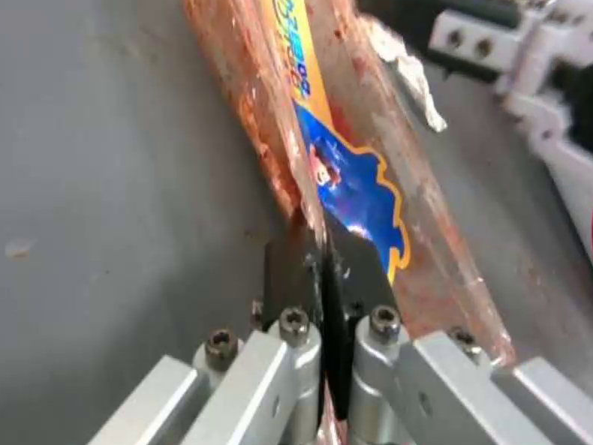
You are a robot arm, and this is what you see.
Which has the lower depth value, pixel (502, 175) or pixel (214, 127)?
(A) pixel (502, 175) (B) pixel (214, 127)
B
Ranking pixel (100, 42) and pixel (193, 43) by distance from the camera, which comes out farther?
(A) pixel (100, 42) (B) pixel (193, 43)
B
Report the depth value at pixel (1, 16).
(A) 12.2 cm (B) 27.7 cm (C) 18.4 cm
A
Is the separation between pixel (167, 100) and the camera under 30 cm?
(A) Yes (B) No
A
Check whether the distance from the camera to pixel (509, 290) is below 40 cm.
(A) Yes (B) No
A
